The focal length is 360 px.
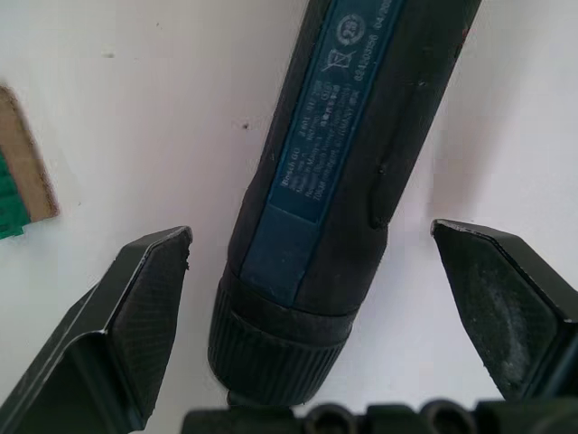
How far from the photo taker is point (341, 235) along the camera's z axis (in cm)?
7.9

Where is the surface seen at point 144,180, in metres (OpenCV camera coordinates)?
(-0.047, -0.012, 0.112)

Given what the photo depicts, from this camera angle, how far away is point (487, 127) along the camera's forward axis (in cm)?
9.4

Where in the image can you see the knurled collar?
[279,356]

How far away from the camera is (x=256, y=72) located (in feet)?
0.33

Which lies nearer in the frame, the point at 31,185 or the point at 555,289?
the point at 555,289

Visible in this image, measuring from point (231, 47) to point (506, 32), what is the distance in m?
0.07

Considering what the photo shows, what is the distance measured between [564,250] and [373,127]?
0.237 feet

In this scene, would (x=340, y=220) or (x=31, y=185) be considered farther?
(x=31, y=185)

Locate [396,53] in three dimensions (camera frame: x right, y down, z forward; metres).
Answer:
(0.021, -0.032, 0.069)

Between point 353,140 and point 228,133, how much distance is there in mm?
46

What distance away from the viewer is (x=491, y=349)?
7.7 cm

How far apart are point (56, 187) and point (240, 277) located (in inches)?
3.04

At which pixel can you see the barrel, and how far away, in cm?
(343, 171), 7.4 cm

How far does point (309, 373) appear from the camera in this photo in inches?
3.62

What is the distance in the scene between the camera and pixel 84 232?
0.12m

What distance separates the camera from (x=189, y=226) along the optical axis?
4.43 inches

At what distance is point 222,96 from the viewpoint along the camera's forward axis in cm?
10.3

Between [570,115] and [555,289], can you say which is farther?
[570,115]
